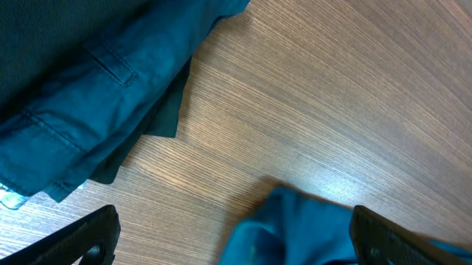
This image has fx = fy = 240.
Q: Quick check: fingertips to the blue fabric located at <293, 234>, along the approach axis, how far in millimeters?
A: 144
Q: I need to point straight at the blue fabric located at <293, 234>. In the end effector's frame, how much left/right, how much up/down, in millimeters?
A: right: 73, down: 176
